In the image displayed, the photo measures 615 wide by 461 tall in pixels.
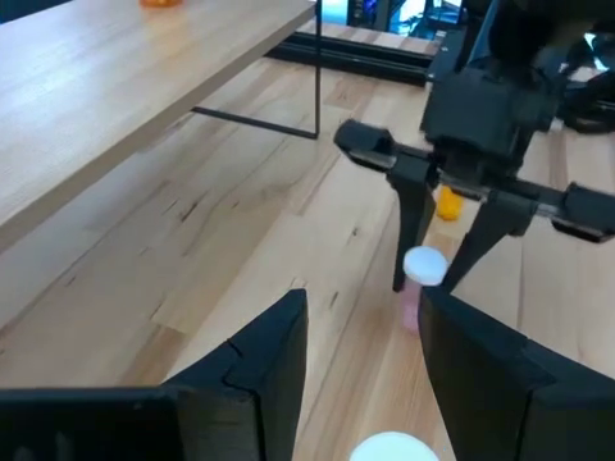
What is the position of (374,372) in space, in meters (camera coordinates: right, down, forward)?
(0.047, 0.097, 0.283)

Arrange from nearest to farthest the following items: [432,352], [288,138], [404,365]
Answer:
[432,352] < [404,365] < [288,138]

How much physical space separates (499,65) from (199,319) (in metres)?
0.26

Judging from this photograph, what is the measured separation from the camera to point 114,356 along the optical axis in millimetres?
290

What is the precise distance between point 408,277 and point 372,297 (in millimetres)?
74

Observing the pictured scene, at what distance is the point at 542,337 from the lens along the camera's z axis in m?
0.30

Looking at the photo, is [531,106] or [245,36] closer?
[531,106]

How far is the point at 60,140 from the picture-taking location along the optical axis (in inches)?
8.49

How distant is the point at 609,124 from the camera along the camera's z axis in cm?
52.7

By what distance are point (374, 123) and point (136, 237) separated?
314 millimetres

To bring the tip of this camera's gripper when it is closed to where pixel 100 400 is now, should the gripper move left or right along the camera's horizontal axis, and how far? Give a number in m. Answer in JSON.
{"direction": "left", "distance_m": 0.032}

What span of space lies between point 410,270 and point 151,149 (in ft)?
1.13

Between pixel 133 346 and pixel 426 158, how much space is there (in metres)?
0.24

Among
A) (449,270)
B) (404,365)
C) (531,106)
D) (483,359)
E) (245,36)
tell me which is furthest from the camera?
(245,36)

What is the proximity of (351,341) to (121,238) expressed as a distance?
0.727ft

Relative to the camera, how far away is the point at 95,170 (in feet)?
0.68

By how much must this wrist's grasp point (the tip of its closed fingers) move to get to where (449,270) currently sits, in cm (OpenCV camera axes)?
(7.6, 0.6, 15.3)

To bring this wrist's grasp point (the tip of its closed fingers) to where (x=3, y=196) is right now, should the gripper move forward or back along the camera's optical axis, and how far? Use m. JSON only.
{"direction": "forward", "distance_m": 0.074}

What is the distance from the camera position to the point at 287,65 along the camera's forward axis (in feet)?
2.10

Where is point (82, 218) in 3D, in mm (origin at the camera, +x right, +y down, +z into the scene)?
(-207, -11, 390)

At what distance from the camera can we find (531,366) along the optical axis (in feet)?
0.20

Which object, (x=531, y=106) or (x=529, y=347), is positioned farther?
(x=531, y=106)

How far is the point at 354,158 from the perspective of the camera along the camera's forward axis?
30.3cm

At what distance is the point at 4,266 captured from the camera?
1.139ft

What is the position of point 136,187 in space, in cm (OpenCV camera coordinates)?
(-17.2, -4.3, 42.4)

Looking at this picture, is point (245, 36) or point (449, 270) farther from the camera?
point (245, 36)

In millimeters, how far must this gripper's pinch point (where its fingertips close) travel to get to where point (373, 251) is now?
259
